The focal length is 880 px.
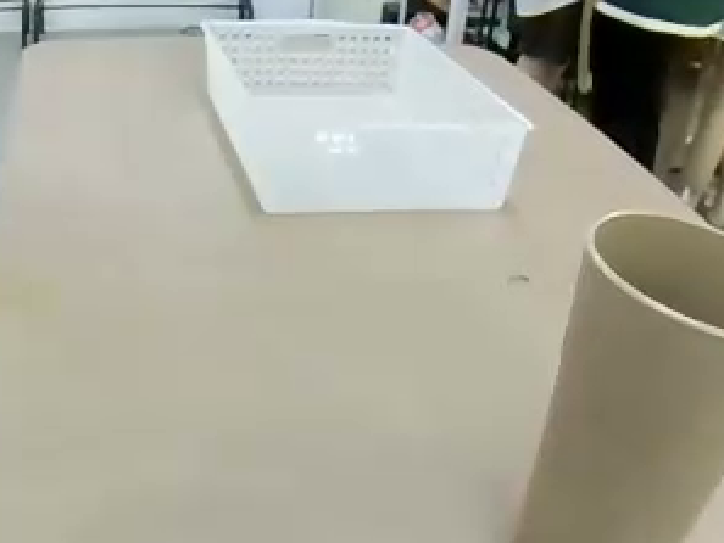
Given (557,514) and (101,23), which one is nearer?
(557,514)

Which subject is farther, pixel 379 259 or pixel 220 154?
pixel 220 154

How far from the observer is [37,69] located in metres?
0.898

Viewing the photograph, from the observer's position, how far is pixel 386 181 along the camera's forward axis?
0.657 m

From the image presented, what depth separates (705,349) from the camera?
0.872 feet

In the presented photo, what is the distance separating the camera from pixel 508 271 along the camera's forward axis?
2.031 ft

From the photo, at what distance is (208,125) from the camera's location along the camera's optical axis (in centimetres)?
78.9

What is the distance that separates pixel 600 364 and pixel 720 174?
310.8 cm

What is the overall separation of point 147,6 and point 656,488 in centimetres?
413.9

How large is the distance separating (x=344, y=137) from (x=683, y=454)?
390 millimetres

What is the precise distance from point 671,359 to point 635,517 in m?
0.072

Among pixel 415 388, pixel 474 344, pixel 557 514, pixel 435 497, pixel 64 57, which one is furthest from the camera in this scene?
pixel 64 57

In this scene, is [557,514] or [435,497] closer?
[557,514]

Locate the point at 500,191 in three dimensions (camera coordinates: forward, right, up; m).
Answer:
(0.692, 0.110, 0.065)

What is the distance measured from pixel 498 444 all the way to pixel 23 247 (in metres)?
0.336

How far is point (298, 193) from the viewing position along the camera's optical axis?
64.5cm

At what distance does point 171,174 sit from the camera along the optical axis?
27.14 inches

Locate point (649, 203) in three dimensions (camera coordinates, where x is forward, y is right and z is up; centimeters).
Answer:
(77.5, 26.1, 6.7)

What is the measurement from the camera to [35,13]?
12.618 feet

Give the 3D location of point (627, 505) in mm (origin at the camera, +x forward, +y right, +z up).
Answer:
(307, 99, -82)

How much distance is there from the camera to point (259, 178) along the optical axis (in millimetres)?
639

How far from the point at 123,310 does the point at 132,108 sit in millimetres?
353

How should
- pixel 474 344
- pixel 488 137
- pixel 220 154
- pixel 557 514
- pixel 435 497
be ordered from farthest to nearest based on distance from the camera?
1. pixel 220 154
2. pixel 488 137
3. pixel 474 344
4. pixel 435 497
5. pixel 557 514
